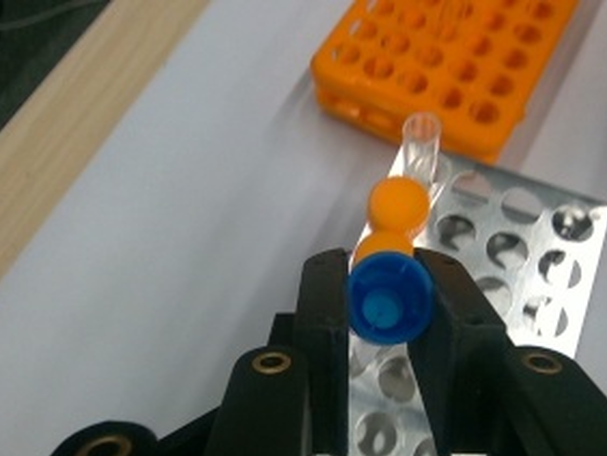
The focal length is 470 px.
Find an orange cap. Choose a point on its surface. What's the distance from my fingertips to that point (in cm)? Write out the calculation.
Where the fingertips would meet: pixel (375, 289), depth ≈ 11.4 cm
Orange cap: pixel (401, 198), depth ≈ 15.3 cm
Ahead = object depth - fingertip depth = 15.3 - 11.4 = 3.9 cm
Right of the fingertips ≈ 1.2 cm
Down from the fingertips ≈ -2.7 cm
Distance = √(ahead² + right² + down²) = √(3.9² + 1.2² + (-2.7)²) = 4.9 cm
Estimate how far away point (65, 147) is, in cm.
34.8
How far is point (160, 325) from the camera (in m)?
0.274
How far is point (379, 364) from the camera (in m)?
0.189
